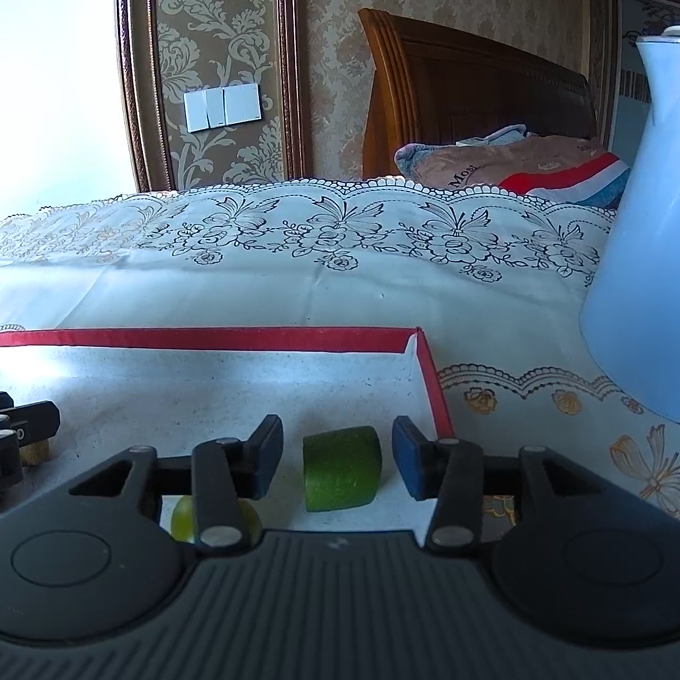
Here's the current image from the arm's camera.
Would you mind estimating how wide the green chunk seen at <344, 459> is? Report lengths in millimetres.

Somewhere near 26 millimetres.

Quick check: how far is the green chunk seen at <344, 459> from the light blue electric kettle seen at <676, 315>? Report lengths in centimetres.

The distance is about 20.0 centimetres.

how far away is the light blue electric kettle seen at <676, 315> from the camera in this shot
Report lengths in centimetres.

Close to 16.2 centimetres.

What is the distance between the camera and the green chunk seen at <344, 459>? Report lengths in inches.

Somewhere near 4.9 inches.

